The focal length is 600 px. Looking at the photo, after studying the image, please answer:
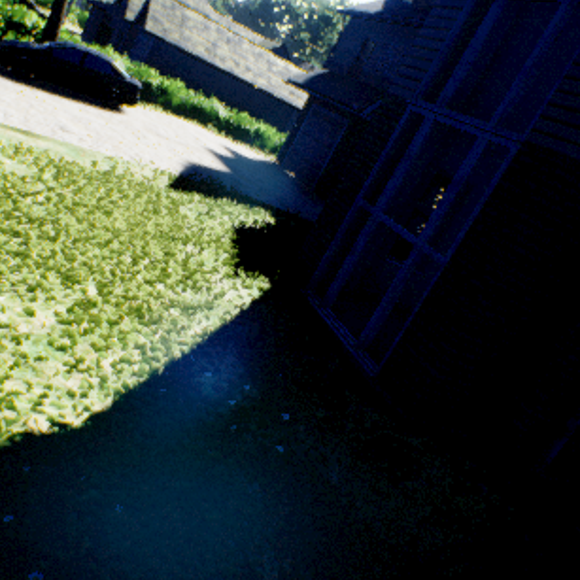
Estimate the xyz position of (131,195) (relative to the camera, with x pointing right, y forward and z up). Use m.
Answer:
(-3.38, 12.35, 2.00)

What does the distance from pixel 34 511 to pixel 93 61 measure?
719 inches

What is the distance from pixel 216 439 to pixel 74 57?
17187mm

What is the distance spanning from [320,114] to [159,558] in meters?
22.7

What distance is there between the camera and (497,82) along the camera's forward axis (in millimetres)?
11272

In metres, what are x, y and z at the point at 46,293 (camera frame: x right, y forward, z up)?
(-3.03, 7.19, -0.04)

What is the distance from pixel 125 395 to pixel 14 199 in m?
4.86

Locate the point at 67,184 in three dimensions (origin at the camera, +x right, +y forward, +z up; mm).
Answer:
(-4234, 10925, 2001)

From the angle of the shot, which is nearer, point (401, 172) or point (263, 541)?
point (263, 541)

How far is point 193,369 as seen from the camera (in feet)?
23.2

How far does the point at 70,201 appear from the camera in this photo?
1023 centimetres

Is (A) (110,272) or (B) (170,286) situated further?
(B) (170,286)

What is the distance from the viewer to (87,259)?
836 centimetres

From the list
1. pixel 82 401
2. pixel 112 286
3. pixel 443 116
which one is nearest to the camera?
pixel 82 401

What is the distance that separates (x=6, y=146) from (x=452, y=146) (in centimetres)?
879

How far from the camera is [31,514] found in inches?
169

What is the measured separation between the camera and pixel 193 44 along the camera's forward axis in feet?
114

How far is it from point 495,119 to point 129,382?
5592mm

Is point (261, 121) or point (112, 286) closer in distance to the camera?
point (112, 286)

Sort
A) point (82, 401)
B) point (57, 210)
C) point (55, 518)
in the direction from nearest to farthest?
point (55, 518) → point (82, 401) → point (57, 210)

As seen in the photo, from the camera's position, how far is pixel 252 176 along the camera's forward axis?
19.5 metres

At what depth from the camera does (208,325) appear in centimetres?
825

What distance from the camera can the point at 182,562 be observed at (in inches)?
167
